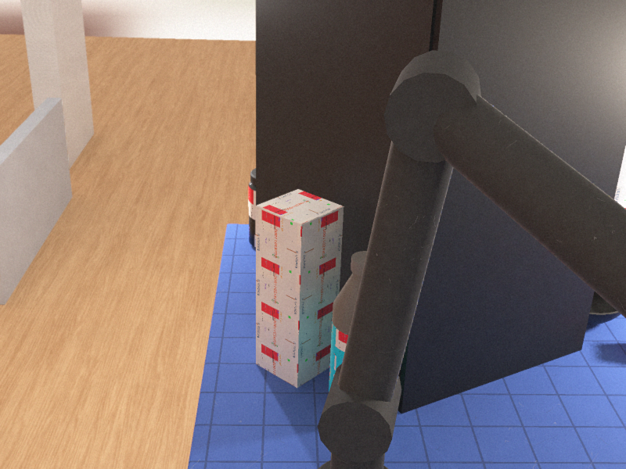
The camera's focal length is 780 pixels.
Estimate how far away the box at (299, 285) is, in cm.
87.1
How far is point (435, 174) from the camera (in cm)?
54.0
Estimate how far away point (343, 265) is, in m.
0.886
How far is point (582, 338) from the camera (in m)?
0.956
